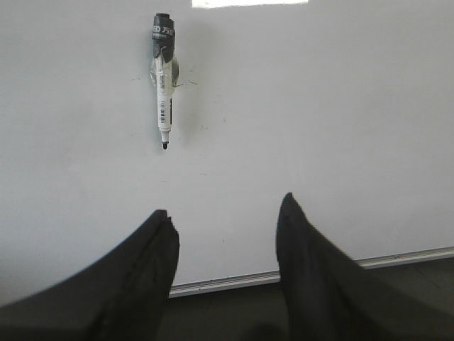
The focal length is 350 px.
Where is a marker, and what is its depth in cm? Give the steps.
Location: (164, 65)
Endpoints: (153, 81), (176, 81)
Size in the image = 176 − 153 = 23 px
Real size ≈ 2.3 cm
Distance = focal length × real size ÷ size in the image = 350 × 2.3 ÷ 23 = 35.0 cm
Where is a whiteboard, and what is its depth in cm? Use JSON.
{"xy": [319, 99], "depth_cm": 40.4}
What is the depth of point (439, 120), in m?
0.432
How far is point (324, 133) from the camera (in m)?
0.419
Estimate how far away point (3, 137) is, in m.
0.368
